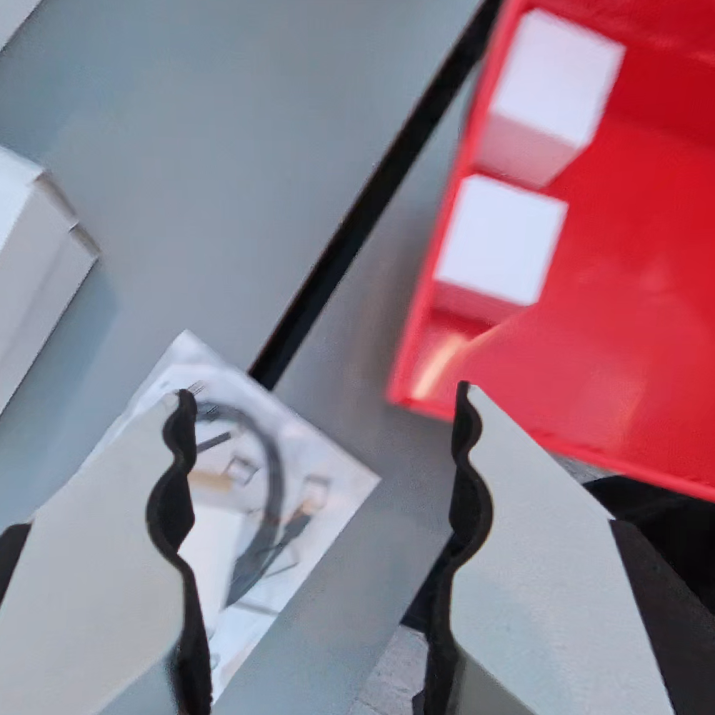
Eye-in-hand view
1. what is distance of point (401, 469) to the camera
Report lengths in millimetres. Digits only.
392
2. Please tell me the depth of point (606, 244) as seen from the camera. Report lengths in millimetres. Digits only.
341
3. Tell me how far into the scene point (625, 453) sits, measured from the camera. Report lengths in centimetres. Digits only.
32.7
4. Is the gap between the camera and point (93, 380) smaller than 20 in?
yes
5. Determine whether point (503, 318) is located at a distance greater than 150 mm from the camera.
yes
